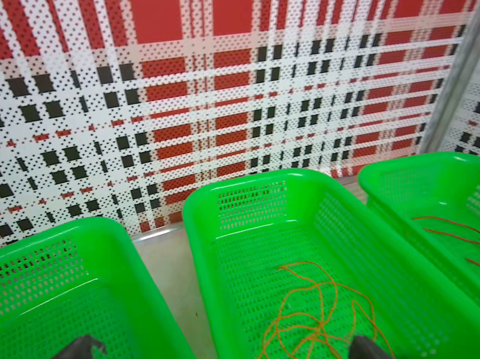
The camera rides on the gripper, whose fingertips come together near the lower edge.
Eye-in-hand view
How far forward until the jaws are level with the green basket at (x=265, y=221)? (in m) about 0.375 m
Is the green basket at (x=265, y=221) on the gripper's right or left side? right
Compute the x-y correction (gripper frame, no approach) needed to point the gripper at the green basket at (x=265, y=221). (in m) right: 0.091 m and down: 0.173 m
